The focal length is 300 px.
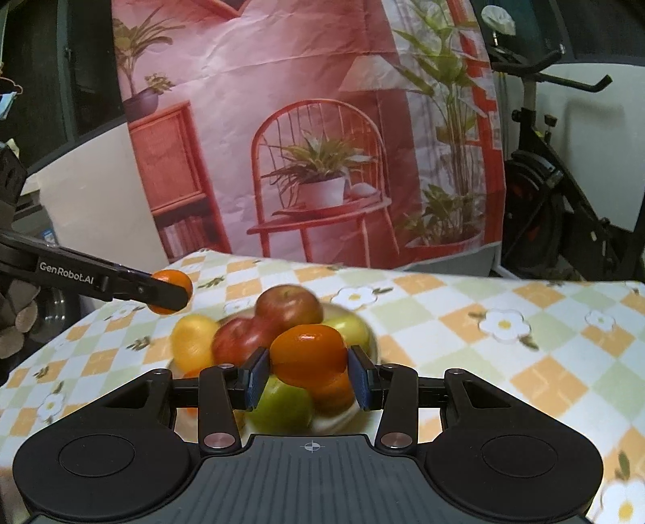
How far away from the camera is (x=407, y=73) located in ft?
2.441

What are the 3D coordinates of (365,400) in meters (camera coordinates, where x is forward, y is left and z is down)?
(0.099, -0.020, 0.042)

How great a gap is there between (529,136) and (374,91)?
0.628 m

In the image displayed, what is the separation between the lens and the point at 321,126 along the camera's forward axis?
79.2 centimetres

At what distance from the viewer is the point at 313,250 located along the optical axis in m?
0.949

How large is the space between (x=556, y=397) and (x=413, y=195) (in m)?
0.867

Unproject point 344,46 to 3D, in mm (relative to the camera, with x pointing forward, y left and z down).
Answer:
(688, -106, -702)

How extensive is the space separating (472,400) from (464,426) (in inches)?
0.88

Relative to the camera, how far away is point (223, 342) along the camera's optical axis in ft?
0.723

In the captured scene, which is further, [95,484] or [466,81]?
[466,81]

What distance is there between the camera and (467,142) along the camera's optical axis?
2.822ft

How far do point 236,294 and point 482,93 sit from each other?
106.0cm

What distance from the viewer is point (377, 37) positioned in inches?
26.84

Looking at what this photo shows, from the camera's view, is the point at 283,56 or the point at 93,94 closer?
the point at 283,56

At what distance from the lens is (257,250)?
0.922 meters

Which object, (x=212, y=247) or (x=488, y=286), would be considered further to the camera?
(x=212, y=247)

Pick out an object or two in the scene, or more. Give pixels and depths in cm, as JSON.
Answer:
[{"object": "pink printed backdrop", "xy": [323, 141], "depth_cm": 81.2}]

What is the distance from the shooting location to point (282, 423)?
0.580 ft
